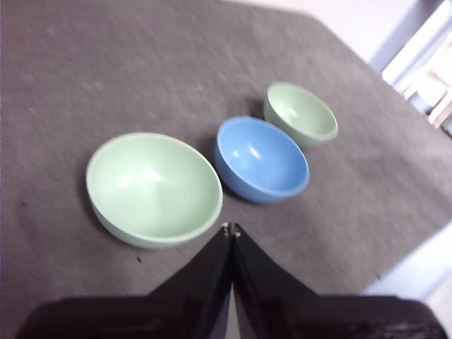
1. How far is the blue bowl @ (261, 159) displaced sideways from the gripper fingers?
A. 1.8 inches to the right
B. 1.8 inches to the left
A
2. Report the distance the blue bowl @ (261, 159) lies ahead of the fingertips along the gripper's heading.
A. 20.9 inches
B. 14.3 inches
C. 6.7 inches
D. 9.8 inches
B
